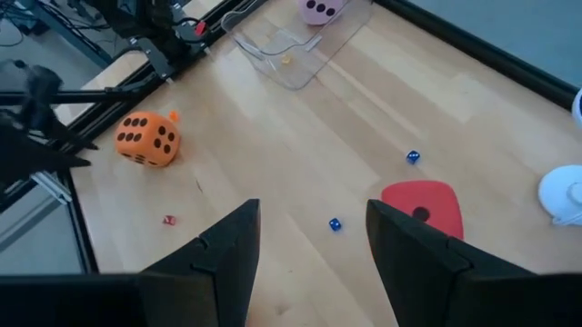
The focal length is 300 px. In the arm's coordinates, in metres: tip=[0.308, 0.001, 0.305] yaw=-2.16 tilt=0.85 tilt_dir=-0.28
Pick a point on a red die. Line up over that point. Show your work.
Red die: pixel (423, 207)
Spot straight below the gripper: (377, 274)
Offset right in the image ≈ 0.061 m
Offset up in the image ≈ 0.063 m
Image right, in the arm's axes = (cos(yaw), sin(yaw)) = (cos(-2.16), sin(-2.16)) = (-0.556, -0.831)
Image up, in the arm's axes = (-sin(yaw), cos(yaw)) = (0.831, -0.556)
Move = offset right · image right + offset up · image up = 0.061 · (-0.556, -0.831) + 0.063 · (0.831, -0.556) = (0.018, -0.086) m
Goal = tip + move = (0.308, 0.001) + (0.018, -0.086) = (0.326, -0.085) m
Distance to move = √(0.018² + (-0.086)²) = 0.088 m
Lined up already (within 0.02 m)? 0.088 ≥ 0.02, so no
